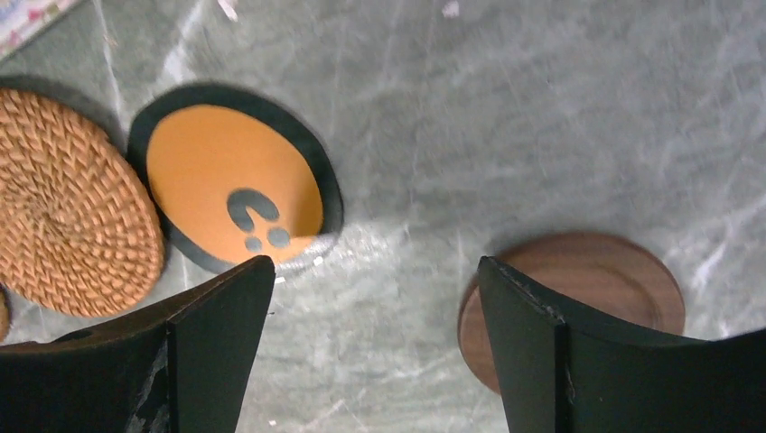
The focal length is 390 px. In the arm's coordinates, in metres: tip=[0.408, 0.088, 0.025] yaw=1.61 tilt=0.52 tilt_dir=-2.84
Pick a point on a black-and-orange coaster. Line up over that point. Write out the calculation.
Black-and-orange coaster: at (229, 161)
Where the gripper would land: (382, 245)
Error right in the image ≈ -0.060 m
Error up in the image ≈ 0.034 m
Image right, in the arm's axes = (cos(yaw), sin(yaw)) = (cos(1.61), sin(1.61)) = (-0.039, 0.999)
Image up, in the arm's axes = (-sin(yaw), cos(yaw)) = (-0.999, -0.039)
Move = error right * image right + error up * image up = -0.060 * (-0.039, 0.999) + 0.034 * (-0.999, -0.039) = (-0.032, -0.061) m
Goal = tip + move = (0.408, 0.088) + (-0.032, -0.061) = (0.376, 0.027) m
Distance to move = sqrt((-0.032)^2 + (-0.061)^2) = 0.069 m
Lined up before moving (within 0.02 m)? 0.069 >= 0.02, so no
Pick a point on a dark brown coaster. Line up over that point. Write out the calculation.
Dark brown coaster: at (594, 266)
Where the gripper would land: (382, 245)
Error right in the image ≈ 0.083 m
Error up in the image ≈ -0.002 m
Image right, in the arm's axes = (cos(yaw), sin(yaw)) = (cos(1.61), sin(1.61)) = (-0.039, 0.999)
Image up, in the arm's axes = (-sin(yaw), cos(yaw)) = (-0.999, -0.039)
Move = error right * image right + error up * image up = 0.083 * (-0.039, 0.999) + (-0.002) * (-0.999, -0.039) = (-0.001, 0.083) m
Goal = tip + move = (0.408, 0.088) + (-0.001, 0.083) = (0.407, 0.171) m
Distance to move = sqrt((-0.001)^2 + 0.083^2) = 0.083 m
Lined up before moving (within 0.02 m)? 0.083 >= 0.02, so no
